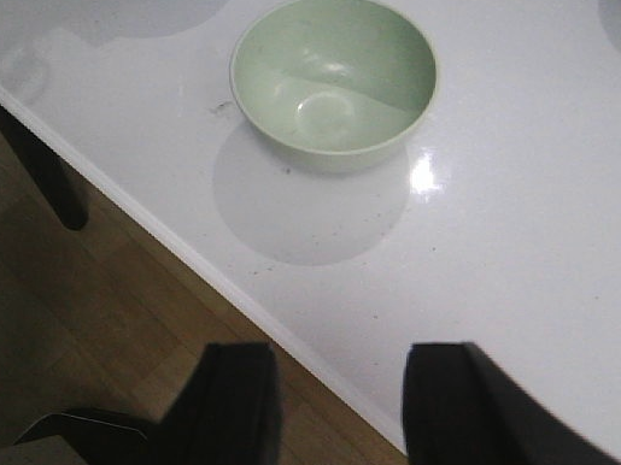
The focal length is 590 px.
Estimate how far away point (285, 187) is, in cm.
40.6
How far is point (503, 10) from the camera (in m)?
0.490
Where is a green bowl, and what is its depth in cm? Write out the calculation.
Location: (333, 74)
Edges: (259, 20), (408, 132)
Apparent size = √((408 − 259)² + (132 − 20)²) = 186 px
Real size ≈ 12.4 cm
Distance = focal length × real size / apparent size = 590 × 12.4 / 186 = 39.3 cm
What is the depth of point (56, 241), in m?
1.208
